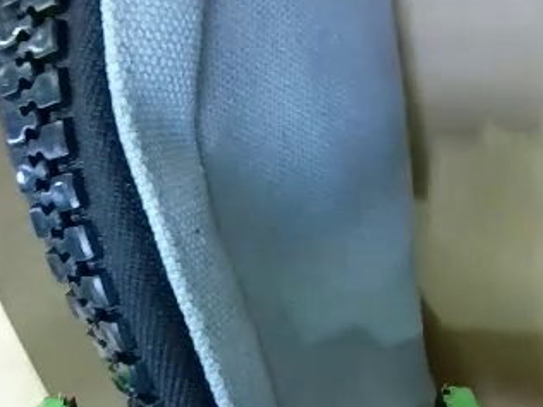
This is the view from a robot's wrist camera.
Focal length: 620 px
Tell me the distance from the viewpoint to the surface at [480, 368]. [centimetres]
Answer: 20.2 cm.
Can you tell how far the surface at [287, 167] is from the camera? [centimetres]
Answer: 11.9 cm.
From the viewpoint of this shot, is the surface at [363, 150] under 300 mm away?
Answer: Yes.
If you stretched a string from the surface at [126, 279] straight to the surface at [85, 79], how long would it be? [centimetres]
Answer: 3.1 cm.
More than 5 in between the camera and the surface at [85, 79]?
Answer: No.
